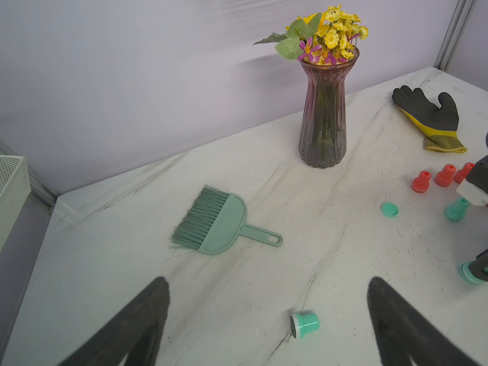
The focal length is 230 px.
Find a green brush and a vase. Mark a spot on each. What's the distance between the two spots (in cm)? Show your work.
Green brush: pixel (212, 225), depth ≈ 41.3 cm
Vase: pixel (323, 140), depth ≈ 45.2 cm
Gap in the image plane ≈ 26.0 cm
Depth gap = 45.2 - 41.3 = 3.9 cm
Straight-line distance = √(gap in the image plane² + depth gap²) = √(26.0² + 3.9²) = 26.3 cm
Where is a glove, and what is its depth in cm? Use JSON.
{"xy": [437, 120], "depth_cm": 53.0}
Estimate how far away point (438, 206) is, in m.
0.403
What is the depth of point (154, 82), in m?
0.483
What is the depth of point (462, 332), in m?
0.284
